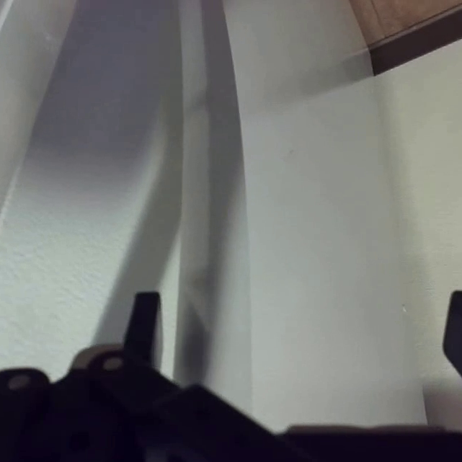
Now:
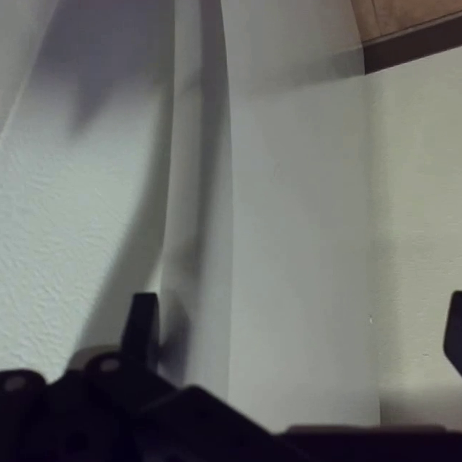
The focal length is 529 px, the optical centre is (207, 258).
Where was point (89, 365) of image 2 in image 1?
on the gripper
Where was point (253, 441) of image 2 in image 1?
on the gripper
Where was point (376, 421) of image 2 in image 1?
[415, 412]
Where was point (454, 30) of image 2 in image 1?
[458, 23]
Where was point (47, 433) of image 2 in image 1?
on the gripper
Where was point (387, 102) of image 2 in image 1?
[399, 99]
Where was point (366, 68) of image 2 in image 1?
[374, 70]
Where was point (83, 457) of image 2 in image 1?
on the gripper
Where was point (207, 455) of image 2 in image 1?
on the gripper
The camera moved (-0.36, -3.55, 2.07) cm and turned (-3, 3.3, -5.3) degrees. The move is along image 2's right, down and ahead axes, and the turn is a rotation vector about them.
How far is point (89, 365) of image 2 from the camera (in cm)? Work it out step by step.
In image 1: it moves with the camera, so can't triangulate
Depth ~ 11.5 cm
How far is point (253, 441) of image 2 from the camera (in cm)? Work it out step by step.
In image 1: it moves with the camera, so can't triangulate
Depth ~ 8.5 cm
